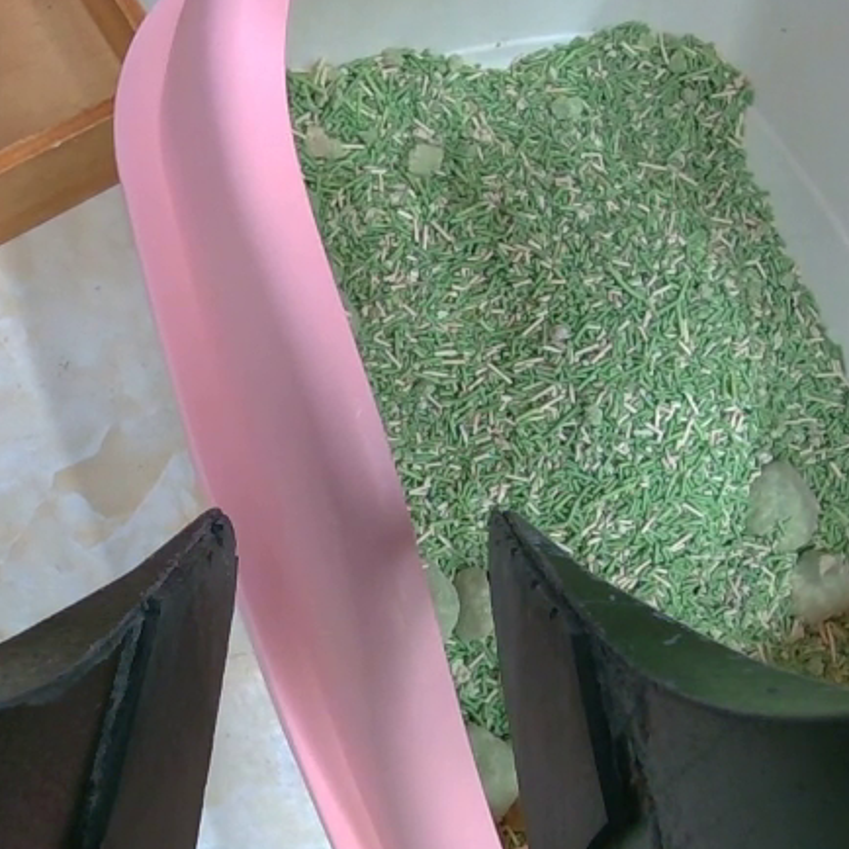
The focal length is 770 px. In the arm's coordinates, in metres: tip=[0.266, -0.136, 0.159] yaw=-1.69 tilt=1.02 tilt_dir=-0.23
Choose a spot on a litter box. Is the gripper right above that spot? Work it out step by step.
Litter box: pixel (294, 411)
Spot straight below the gripper: (360, 531)
Gap right in the image ≈ -0.013 m
Gap up in the image ≈ 0.025 m
Image right, in the arm's axes = (cos(yaw), sin(yaw)) = (cos(-1.69), sin(-1.69)) = (-0.119, -0.993)
Image up, in the arm's axes = (-sin(yaw), cos(yaw)) = (0.993, -0.119)
Move = gap right * image right + gap up * image up = -0.013 * (-0.119, -0.993) + 0.025 * (0.993, -0.119) = (0.026, 0.010) m
Target = tip + move = (0.266, -0.136) + (0.026, 0.010) = (0.292, -0.126) m
Distance to move = sqrt(0.026^2 + 0.010^2) = 0.028 m
Lined up (within 0.02 m)? 0.028 >= 0.02, so no
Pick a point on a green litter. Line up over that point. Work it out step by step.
Green litter: pixel (593, 343)
Spot straight below the gripper: (360, 531)
Gap right in the image ≈ 0.105 m
Gap up in the image ≈ 0.071 m
Image right, in the arm's axes = (cos(yaw), sin(yaw)) = (cos(-1.69), sin(-1.69)) = (-0.119, -0.993)
Image up, in the arm's axes = (-sin(yaw), cos(yaw)) = (0.993, -0.119)
Move = gap right * image right + gap up * image up = 0.105 * (-0.119, -0.993) + 0.071 * (0.993, -0.119) = (0.058, -0.113) m
Target = tip + move = (0.266, -0.136) + (0.058, -0.113) = (0.324, -0.249) m
Distance to move = sqrt(0.058^2 + (-0.113)^2) = 0.127 m
Lined up already (within 0.02 m)? 0.127 >= 0.02, so no
